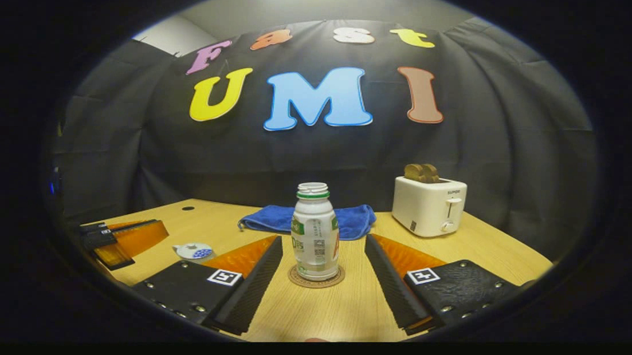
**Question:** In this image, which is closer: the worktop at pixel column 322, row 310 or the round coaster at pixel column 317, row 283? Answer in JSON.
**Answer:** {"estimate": "worktop"}

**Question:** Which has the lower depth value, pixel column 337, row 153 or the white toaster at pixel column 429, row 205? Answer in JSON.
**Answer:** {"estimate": "white toaster at pixel column 429, row 205"}

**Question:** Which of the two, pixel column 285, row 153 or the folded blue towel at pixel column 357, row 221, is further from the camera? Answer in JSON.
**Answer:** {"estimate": "pixel column 285, row 153"}

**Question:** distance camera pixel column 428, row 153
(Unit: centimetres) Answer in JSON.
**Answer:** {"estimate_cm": 54.6}

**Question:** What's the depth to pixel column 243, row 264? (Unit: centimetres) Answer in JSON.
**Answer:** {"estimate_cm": 9.2}

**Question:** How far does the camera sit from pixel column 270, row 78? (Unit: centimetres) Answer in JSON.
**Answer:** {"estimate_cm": 60.4}

